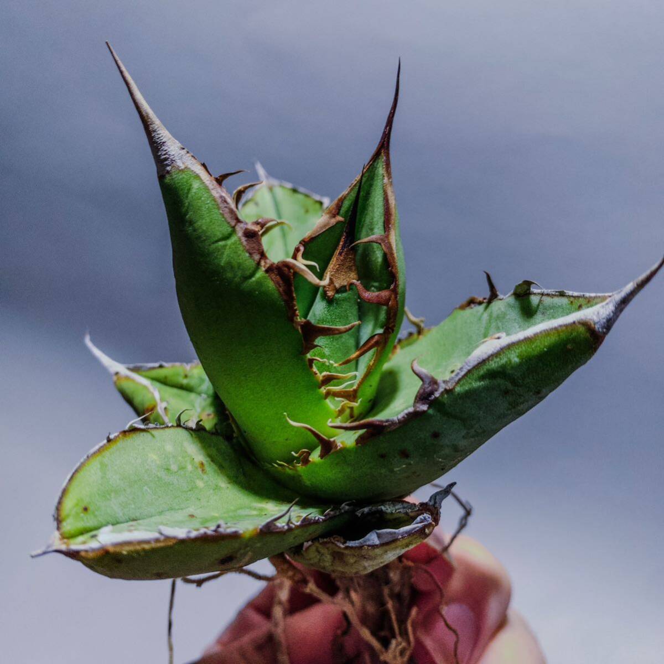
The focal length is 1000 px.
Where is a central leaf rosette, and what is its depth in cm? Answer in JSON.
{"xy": [306, 381], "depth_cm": 20.0}
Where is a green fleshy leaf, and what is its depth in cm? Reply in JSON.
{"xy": [234, 302], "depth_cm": 19.1}
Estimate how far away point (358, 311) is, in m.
0.22
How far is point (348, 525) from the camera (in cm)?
19.9
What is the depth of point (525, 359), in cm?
17.7
